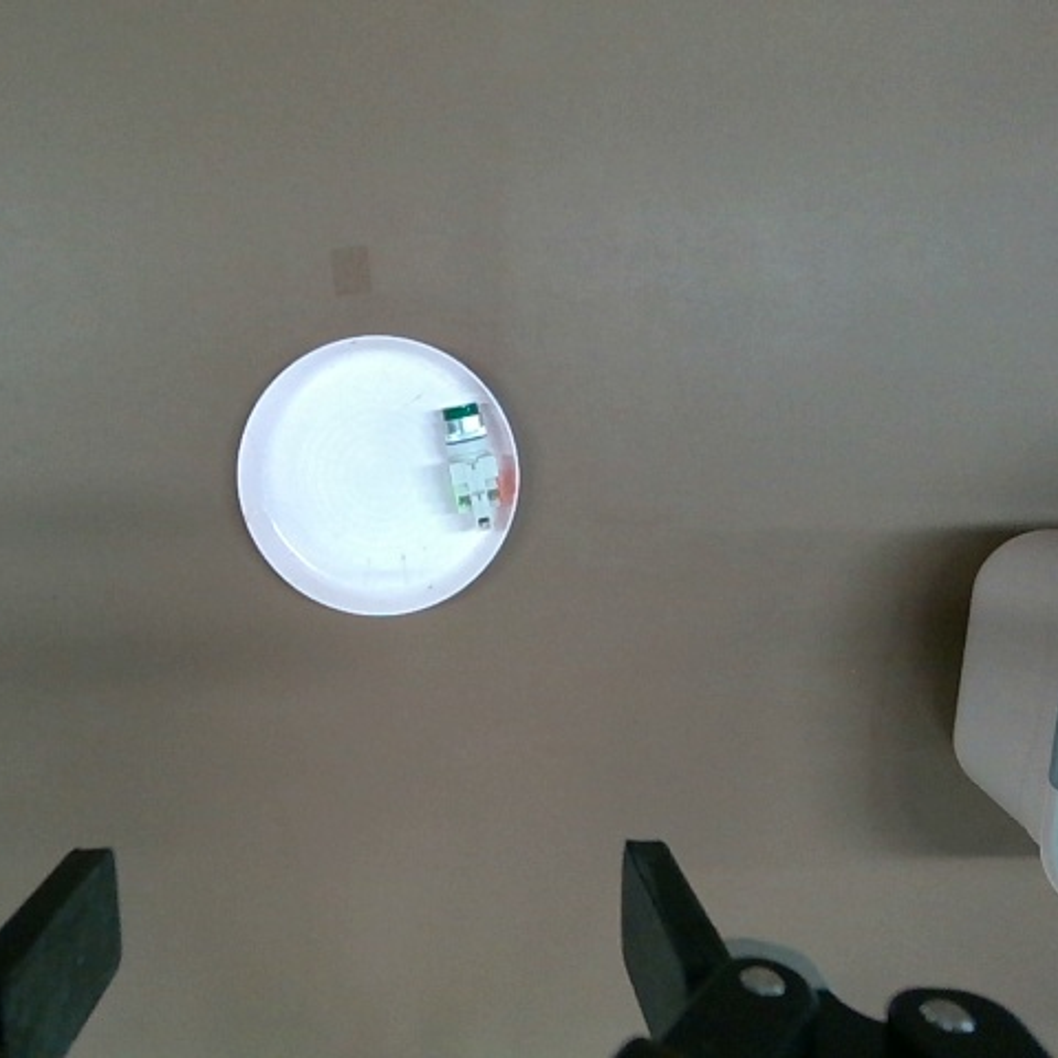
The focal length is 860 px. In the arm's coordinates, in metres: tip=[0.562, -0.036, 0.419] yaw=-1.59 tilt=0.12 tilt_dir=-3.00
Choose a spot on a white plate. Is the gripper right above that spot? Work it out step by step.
White plate: at (351, 516)
Where the gripper would land: (402, 501)
Error right in the image ≈ -0.035 m
Error up in the image ≈ -0.009 m
Image right, in the arm's axes = (cos(yaw), sin(yaw)) = (cos(-1.59), sin(-1.59)) = (-0.019, -1.000)
Image up, in the arm's axes = (-sin(yaw), cos(yaw)) = (1.000, -0.019)
Move = error right · image right + error up · image up = -0.035 · (-0.019, -1.000) + (-0.009) · (1.000, -0.019) = (-0.008, 0.035) m
Goal = tip + move = (0.562, -0.036) + (-0.008, 0.035) = (0.554, -0.001) m
Distance to move = √((-0.008)² + 0.035²) = 0.036 m
Lined up (within 0.02 m)? 0.036 ≥ 0.02, so no
